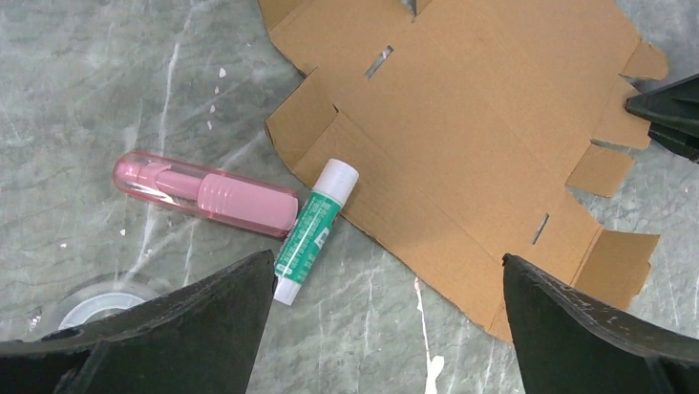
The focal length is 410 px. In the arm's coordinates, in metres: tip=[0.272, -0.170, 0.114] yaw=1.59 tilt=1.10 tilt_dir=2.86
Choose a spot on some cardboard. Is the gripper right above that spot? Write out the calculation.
Cardboard: pixel (468, 126)
Where the gripper would land: (315, 262)
Gap right in the image ≈ 0.113 m
Gap up in the image ≈ 0.098 m
Image right, in the arm's axes = (cos(yaw), sin(yaw)) = (cos(1.59), sin(1.59)) = (-0.019, 1.000)
Image up, in the arm's axes = (-sin(yaw), cos(yaw)) = (-1.000, -0.019)
Move = gap right × image right + gap up × image up = 0.113 × (-0.019, 1.000) + 0.098 × (-1.000, -0.019) = (-0.100, 0.111) m
New position = tip + move = (0.272, -0.170) + (-0.100, 0.111) = (0.172, -0.059) m
Distance to move = √((-0.100)² + 0.111²) = 0.149 m
Lined up (within 0.02 m)? 0.149 ≥ 0.02, so no
